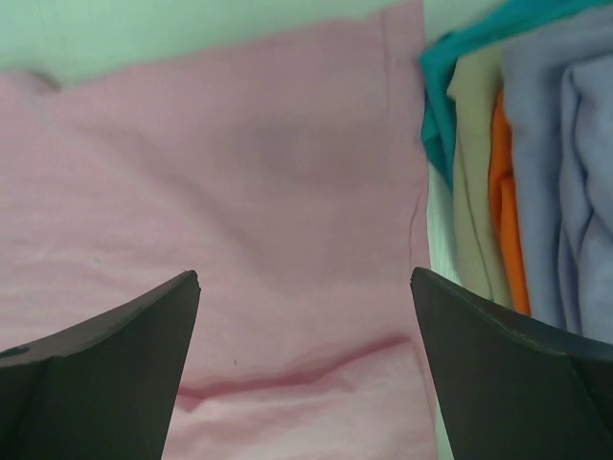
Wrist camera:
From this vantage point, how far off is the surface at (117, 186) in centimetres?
24.9
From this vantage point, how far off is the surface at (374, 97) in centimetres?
21.5
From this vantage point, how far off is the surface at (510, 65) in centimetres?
14.6
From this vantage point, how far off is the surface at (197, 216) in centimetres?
24.8
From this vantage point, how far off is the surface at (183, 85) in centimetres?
22.5
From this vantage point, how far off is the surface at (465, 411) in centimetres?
10.1
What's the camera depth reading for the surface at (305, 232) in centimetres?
24.3
